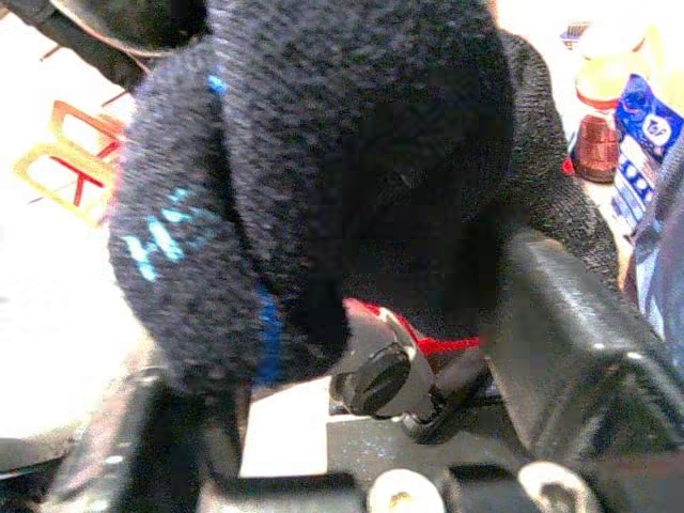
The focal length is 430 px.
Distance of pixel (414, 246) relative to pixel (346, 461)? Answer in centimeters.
About 77 centimetres.
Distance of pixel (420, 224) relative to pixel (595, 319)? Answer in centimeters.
About 3 centimetres.
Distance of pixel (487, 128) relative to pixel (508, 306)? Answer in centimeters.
About 3 centimetres.
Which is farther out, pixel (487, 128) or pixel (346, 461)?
Pixel (346, 461).
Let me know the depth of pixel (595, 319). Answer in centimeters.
About 6 centimetres.
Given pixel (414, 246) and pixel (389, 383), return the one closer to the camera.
Pixel (414, 246).
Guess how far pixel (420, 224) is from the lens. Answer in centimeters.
About 8 centimetres.
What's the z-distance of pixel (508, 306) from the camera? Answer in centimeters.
About 8 centimetres.
